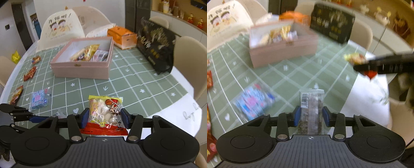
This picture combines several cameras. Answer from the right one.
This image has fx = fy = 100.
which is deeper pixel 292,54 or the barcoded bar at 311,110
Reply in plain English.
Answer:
Pixel 292,54 lies farther out.
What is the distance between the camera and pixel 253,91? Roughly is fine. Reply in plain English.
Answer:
Approximately 174 millimeters.
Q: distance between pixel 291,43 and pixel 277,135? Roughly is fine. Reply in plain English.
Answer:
They're about 226 millimeters apart.
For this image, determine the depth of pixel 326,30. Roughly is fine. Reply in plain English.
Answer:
About 410 millimeters.
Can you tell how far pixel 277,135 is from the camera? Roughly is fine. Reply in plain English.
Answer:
Estimated at 61 millimeters.
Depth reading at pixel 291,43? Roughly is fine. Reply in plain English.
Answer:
I'd say 231 millimeters.
